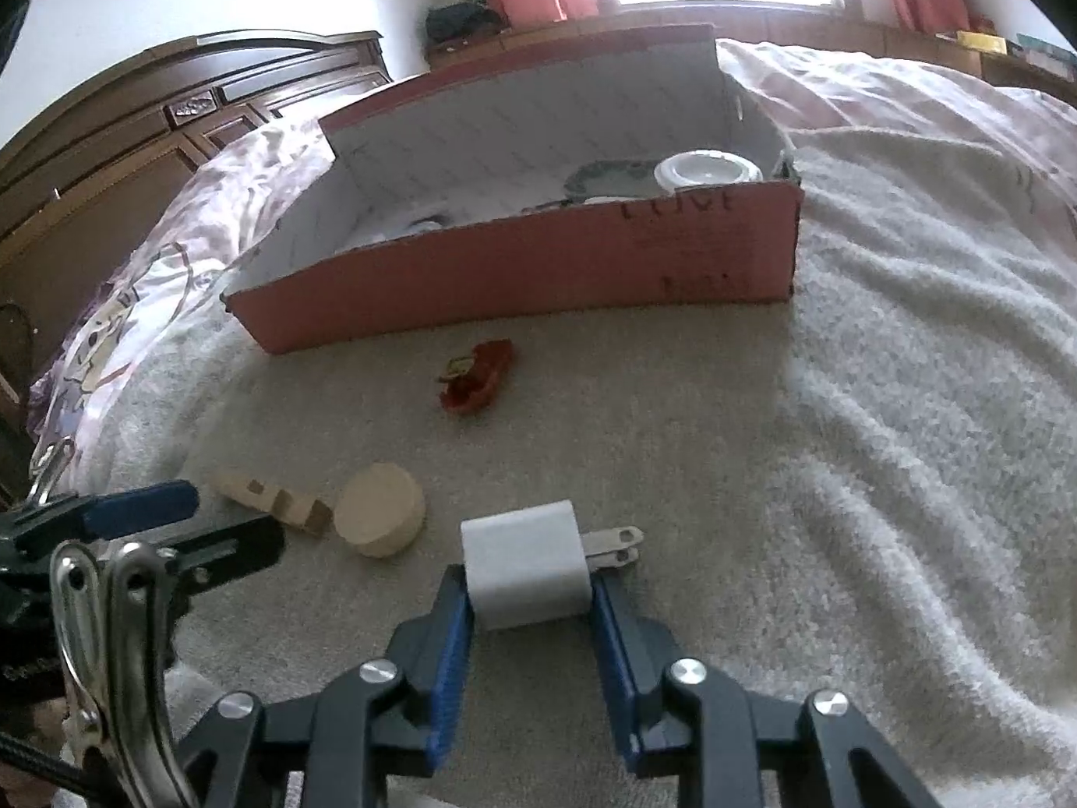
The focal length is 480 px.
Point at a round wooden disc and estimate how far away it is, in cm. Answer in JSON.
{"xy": [381, 508], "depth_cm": 14.6}
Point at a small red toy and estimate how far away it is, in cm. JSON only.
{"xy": [471, 378], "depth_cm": 16.4}
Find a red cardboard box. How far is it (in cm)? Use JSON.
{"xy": [467, 146], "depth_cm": 27.4}
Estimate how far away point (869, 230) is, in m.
0.169
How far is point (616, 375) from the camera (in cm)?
16.2
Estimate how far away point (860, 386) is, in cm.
13.1
